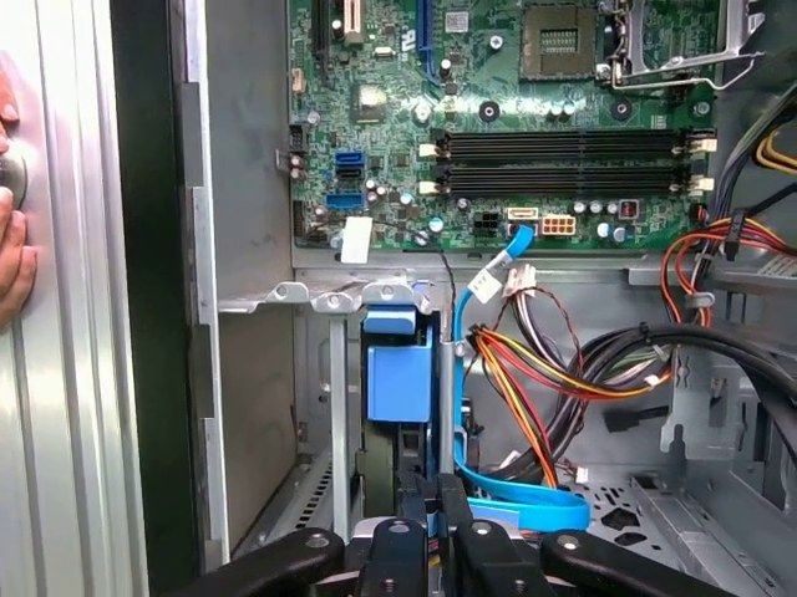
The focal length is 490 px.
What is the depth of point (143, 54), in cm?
14.8
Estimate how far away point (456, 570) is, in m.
0.109
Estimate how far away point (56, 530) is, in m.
0.373
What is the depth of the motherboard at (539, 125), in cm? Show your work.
Actual span ≈ 24.4 cm
Edge pixels: (290, 125), (711, 125)
Span in the image = 711 − 290 = 421 px
Distance = focal length × actual span / span in the image = 490 × 24.4 / 421 = 28.4 cm
